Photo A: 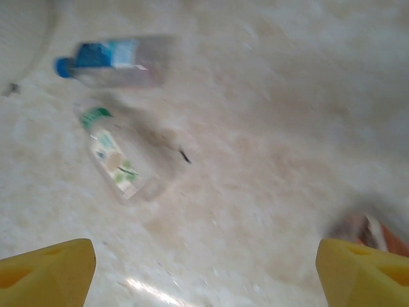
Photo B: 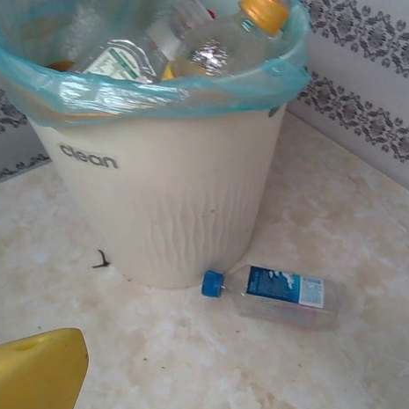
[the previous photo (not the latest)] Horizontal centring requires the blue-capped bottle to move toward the right.
